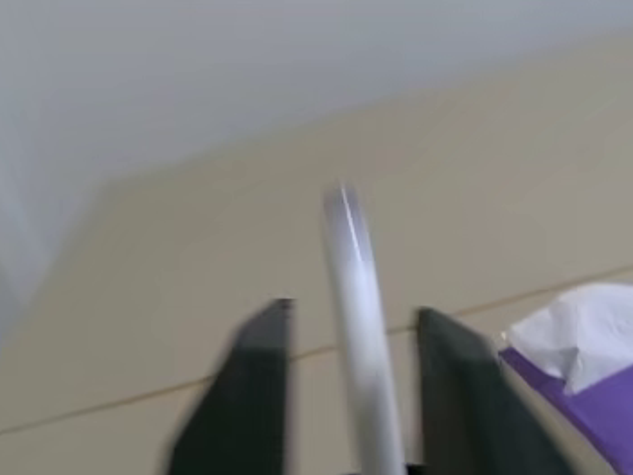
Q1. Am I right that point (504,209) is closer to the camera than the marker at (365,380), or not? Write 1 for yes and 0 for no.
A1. 0

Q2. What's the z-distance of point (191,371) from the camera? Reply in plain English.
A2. About 45.9 cm.

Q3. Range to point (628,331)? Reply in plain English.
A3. 26.0 cm from the camera.

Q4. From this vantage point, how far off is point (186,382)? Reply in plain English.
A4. About 45.1 cm from the camera.

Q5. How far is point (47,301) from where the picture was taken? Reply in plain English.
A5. I'd estimate 65.3 cm.

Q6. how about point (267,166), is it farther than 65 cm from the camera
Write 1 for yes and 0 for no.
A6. 1

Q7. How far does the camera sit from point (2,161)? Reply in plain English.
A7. 93.6 cm from the camera.

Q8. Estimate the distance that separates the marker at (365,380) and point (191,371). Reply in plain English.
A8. About 36.2 cm apart.

